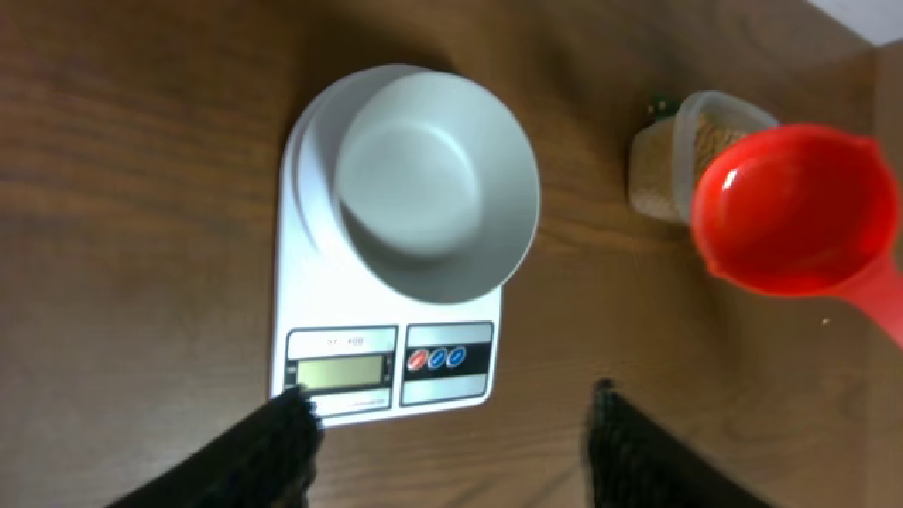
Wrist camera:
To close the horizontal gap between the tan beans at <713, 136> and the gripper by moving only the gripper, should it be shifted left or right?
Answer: right
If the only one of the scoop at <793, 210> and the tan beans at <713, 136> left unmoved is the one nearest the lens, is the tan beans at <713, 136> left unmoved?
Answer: no
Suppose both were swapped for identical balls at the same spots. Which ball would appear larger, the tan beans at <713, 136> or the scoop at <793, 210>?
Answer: the scoop
